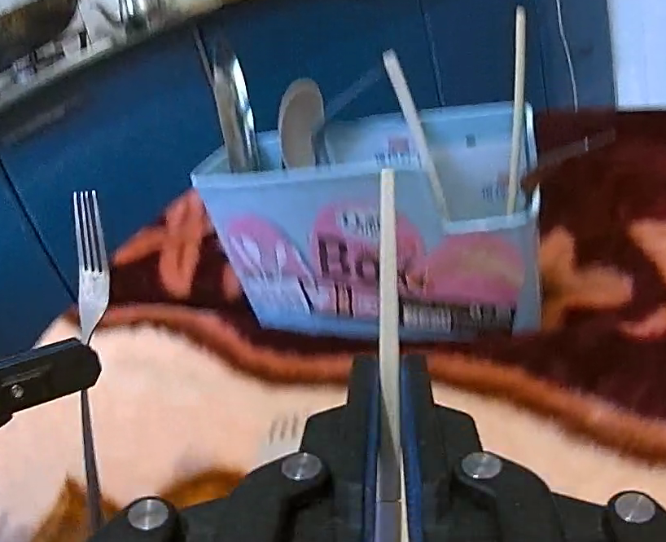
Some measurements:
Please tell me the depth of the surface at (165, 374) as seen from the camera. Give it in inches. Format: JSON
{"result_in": 12.4}
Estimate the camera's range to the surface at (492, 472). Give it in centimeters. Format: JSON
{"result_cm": 7.6}
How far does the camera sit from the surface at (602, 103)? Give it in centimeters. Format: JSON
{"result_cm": 137.0}
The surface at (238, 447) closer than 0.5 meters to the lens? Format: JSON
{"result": true}
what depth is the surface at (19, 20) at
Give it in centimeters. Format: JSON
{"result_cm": 68.0}
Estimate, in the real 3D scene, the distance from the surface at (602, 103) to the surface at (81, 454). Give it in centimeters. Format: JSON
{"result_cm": 163.4}
